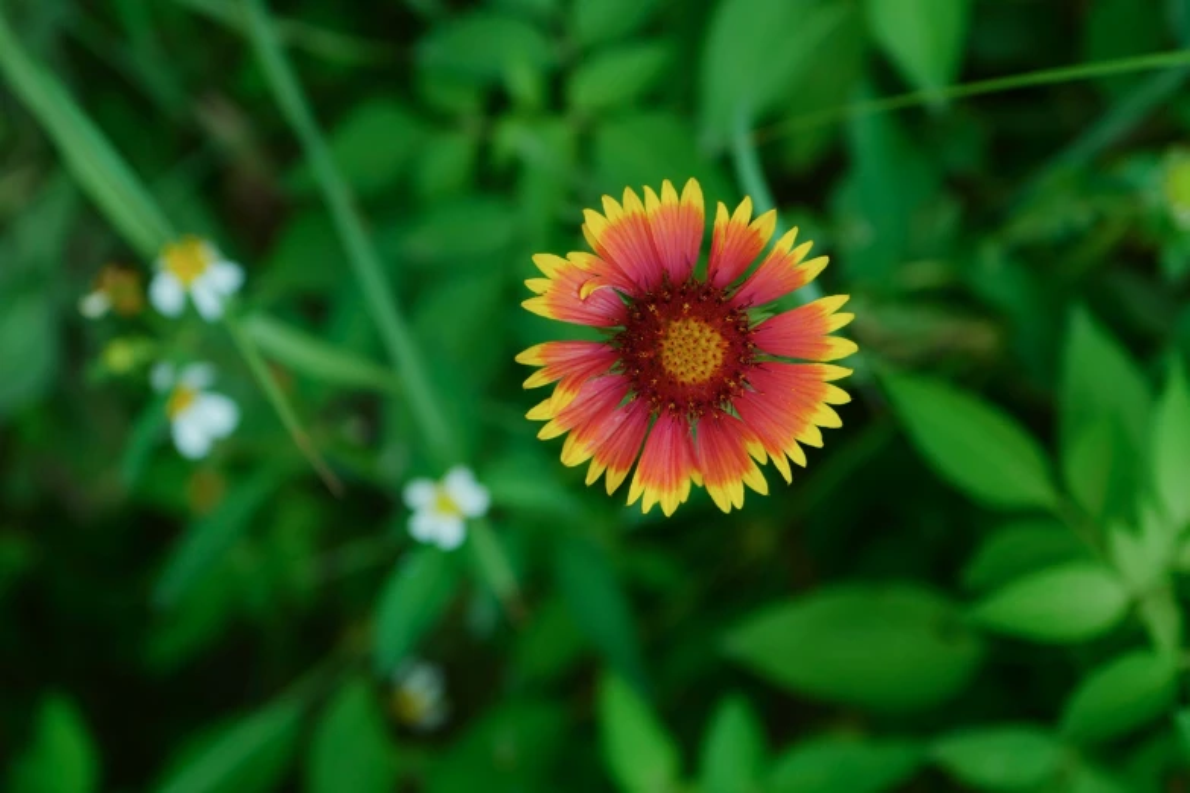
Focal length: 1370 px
Find the depth of the thin stem located at [283, 406]. Round it.
=> The distance between the lens and the thin stem located at [283, 406] is 25 cm.
whats closer to the camera the flower petal located at [664, 465] or the small white flower located at [195, 407]
=> Of the flower petal located at [664, 465] and the small white flower located at [195, 407], the one in front from the camera's view is the flower petal.
How wide does the flower center disc located at [686, 348] measure? Round it.
=> Measured across, the flower center disc located at [686, 348] comes to 2 cm.
Work out how long the small white flower located at [195, 407] is. Round it.
=> The real-world length of the small white flower located at [195, 407] comes to approximately 2 cm.
